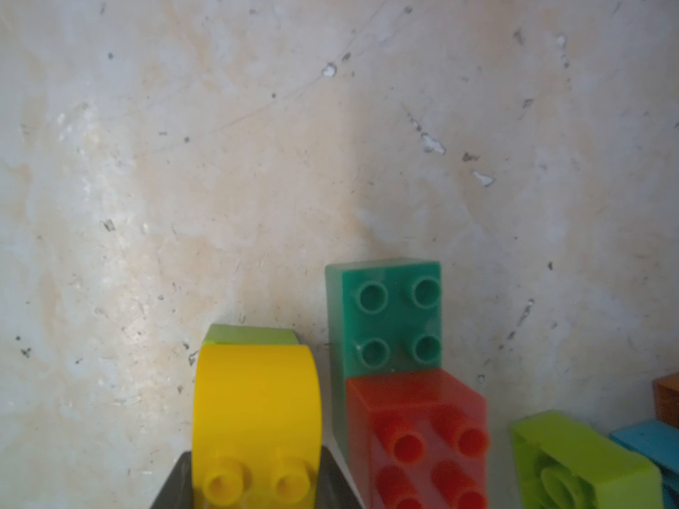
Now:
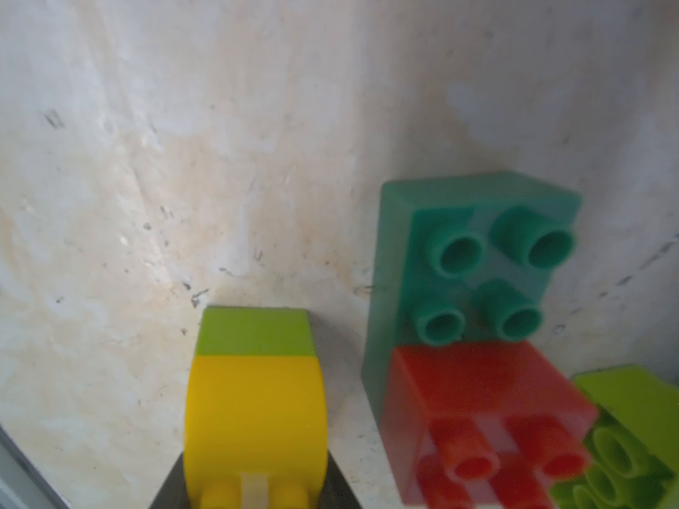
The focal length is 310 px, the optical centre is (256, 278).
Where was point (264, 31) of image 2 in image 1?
[245, 180]
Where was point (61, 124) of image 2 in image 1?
[113, 228]
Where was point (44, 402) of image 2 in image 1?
[34, 476]
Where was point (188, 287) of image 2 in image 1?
[187, 347]
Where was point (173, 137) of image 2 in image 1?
[186, 236]
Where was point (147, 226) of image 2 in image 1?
[160, 297]
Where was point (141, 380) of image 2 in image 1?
[134, 445]
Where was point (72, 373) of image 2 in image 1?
[71, 439]
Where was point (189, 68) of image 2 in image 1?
[201, 197]
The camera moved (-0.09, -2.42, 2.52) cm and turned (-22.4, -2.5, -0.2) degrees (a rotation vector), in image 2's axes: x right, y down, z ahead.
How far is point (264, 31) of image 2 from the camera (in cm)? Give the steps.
Same point in image 1: (245, 180)
Lens distortion: small, but non-square pixels can throw off triangulation
Depth by eye: about 6.1 cm
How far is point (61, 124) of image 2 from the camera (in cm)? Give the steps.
Same point in image 1: (113, 228)
Lens distortion: small, but non-square pixels can throw off triangulation
Depth by eye: about 7.0 cm
